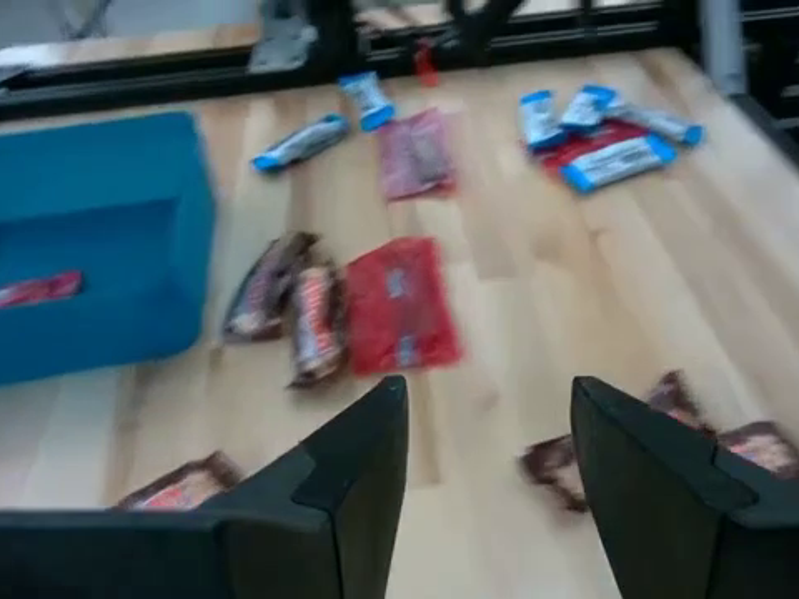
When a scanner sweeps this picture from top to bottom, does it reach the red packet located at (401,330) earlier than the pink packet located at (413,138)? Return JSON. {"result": "no"}
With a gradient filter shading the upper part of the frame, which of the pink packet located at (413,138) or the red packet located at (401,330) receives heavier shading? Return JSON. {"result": "the pink packet"}
